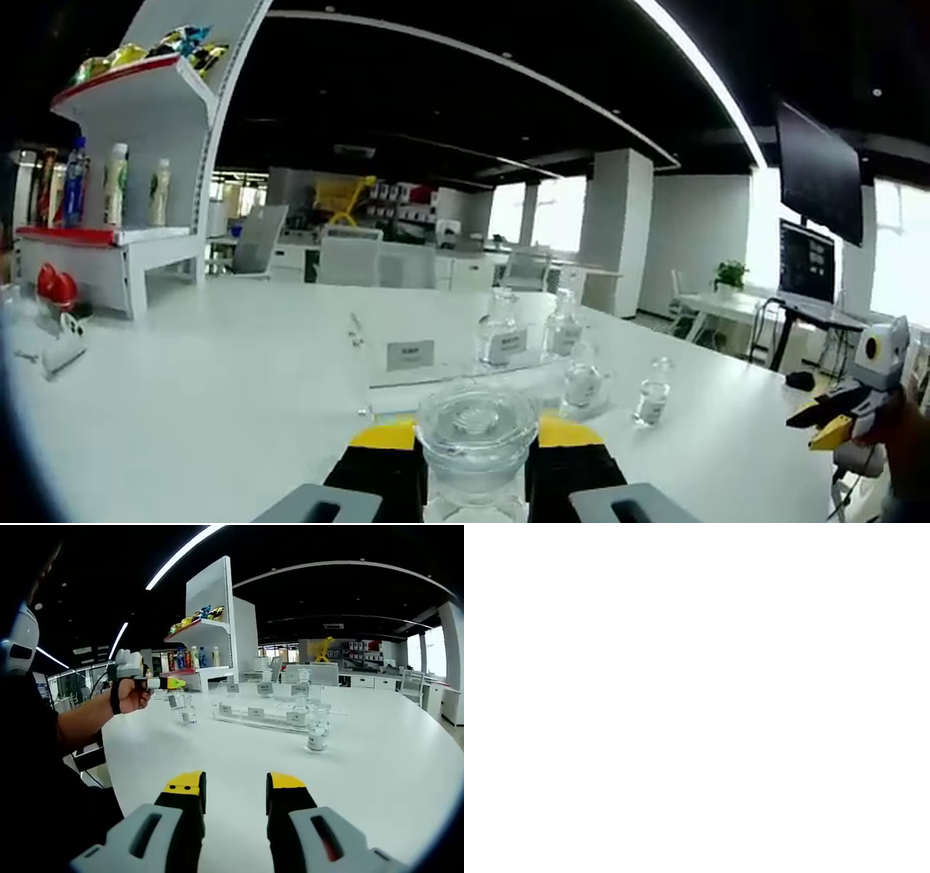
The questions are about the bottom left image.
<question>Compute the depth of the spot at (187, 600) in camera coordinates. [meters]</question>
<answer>1.475 m, roughly.</answer>
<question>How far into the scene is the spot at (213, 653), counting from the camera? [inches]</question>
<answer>Approximately 48.8 in.</answer>
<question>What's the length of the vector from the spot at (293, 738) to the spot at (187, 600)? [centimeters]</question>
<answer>About 186.6 cm, straight-line.</answer>
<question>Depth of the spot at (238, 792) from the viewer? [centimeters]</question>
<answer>About 19.1 cm from the camera.</answer>
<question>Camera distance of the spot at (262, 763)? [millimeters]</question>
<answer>The depth is 255 mm.</answer>
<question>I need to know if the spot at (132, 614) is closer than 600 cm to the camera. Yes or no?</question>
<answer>yes</answer>
